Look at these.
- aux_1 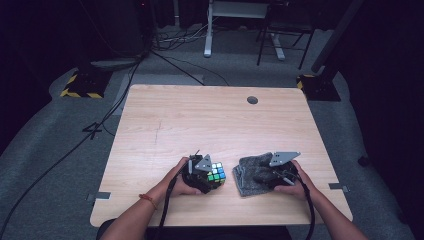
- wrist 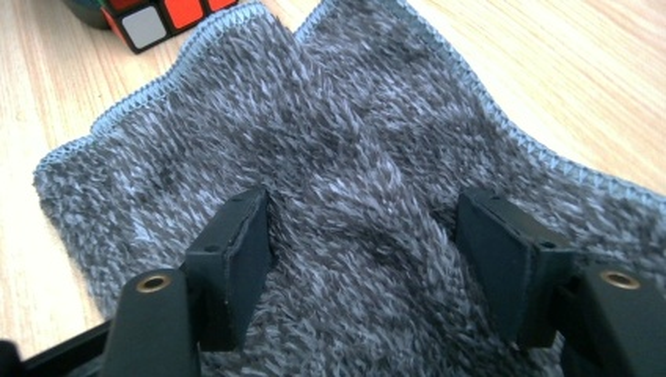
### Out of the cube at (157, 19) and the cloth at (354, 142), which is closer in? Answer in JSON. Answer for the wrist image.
{"answer": "cloth"}

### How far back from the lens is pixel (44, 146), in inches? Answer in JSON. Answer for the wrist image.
{"answer_in": 5.0}

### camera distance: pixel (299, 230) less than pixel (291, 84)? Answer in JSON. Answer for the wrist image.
{"answer": true}

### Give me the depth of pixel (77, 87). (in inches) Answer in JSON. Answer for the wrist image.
{"answer_in": 5.6}

